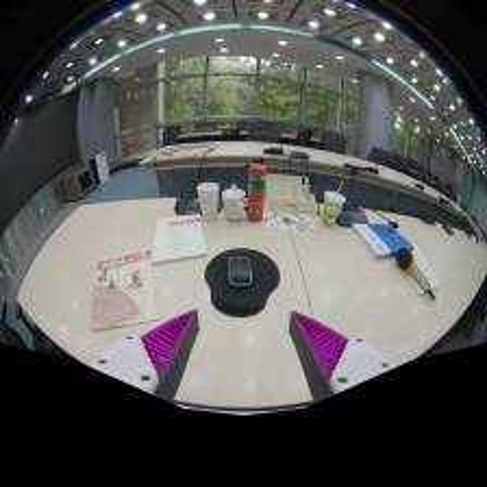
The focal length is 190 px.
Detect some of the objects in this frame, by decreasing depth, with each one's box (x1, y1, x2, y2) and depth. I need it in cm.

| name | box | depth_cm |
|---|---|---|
| beige box | [267, 174, 317, 213] | 83.3 |
| colorful sticker sheet | [263, 211, 315, 230] | 76.8 |
| white lidded mug | [222, 183, 246, 222] | 68.1 |
| white paper cup | [324, 191, 346, 226] | 66.6 |
| white lidded mug | [196, 183, 220, 222] | 66.5 |
| white booklet | [152, 213, 207, 263] | 65.6 |
| blue book | [352, 224, 413, 257] | 65.1 |
| red bottle | [248, 163, 267, 222] | 63.5 |
| magazine with fan | [91, 250, 159, 330] | 46.7 |
| black mouse pad | [204, 248, 280, 317] | 44.8 |

